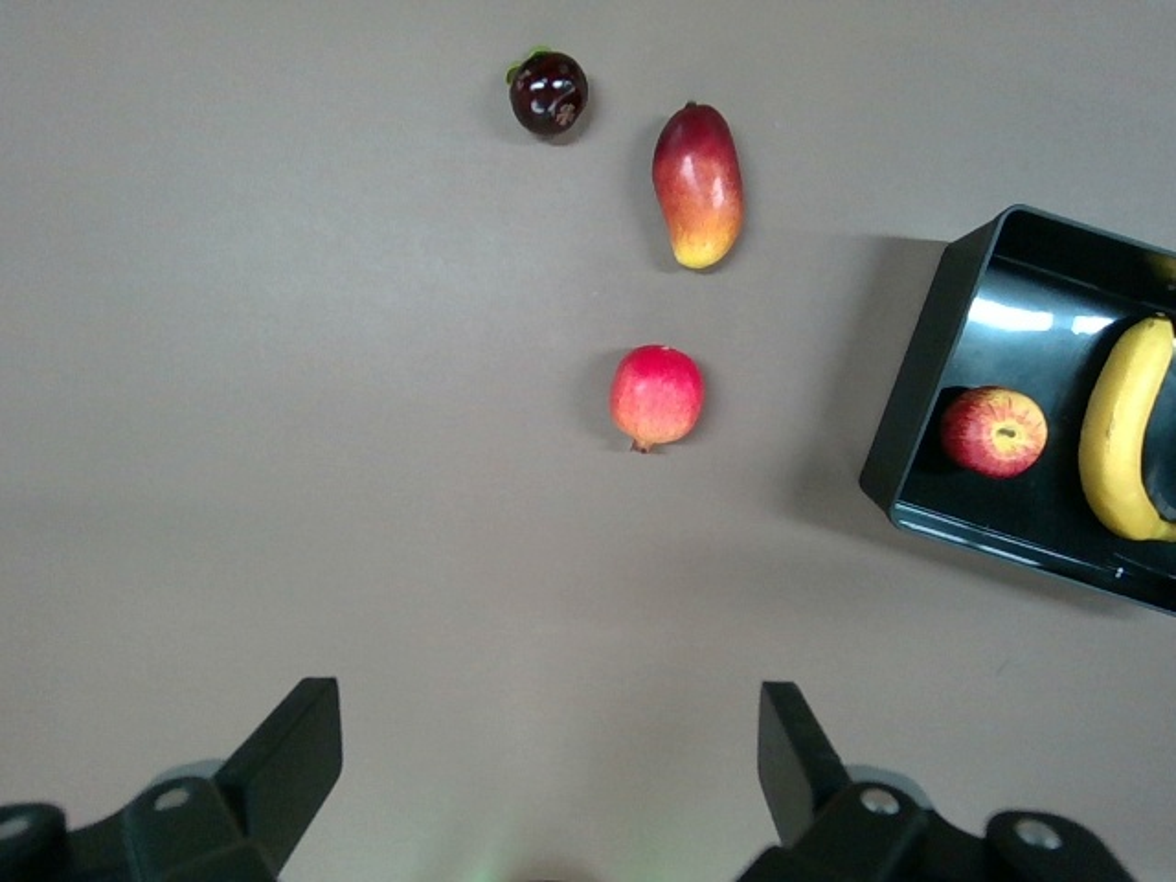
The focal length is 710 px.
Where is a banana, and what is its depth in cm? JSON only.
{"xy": [1125, 432], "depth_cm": 56.7}
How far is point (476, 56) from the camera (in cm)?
58.1
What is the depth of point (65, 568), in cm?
66.3
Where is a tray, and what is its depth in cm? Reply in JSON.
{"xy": [919, 414], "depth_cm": 52.8}
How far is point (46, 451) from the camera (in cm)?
64.6
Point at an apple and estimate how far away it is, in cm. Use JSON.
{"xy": [993, 432], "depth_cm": 54.6}
